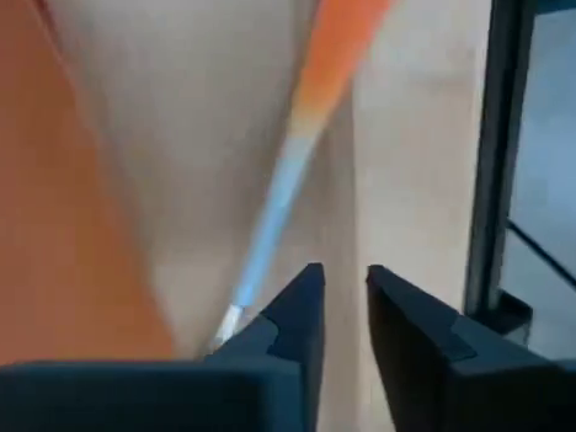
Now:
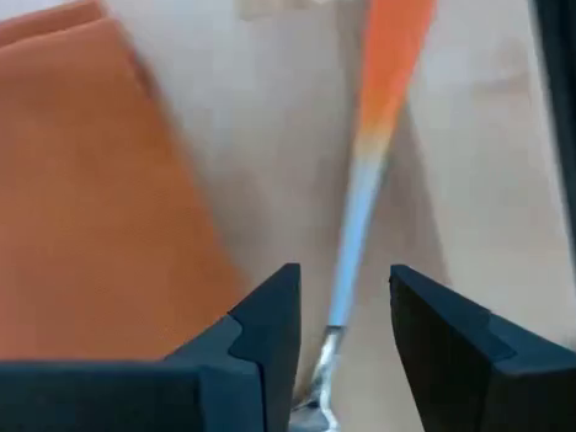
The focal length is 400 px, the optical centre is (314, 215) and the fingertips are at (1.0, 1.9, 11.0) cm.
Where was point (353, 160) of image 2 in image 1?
[286, 136]
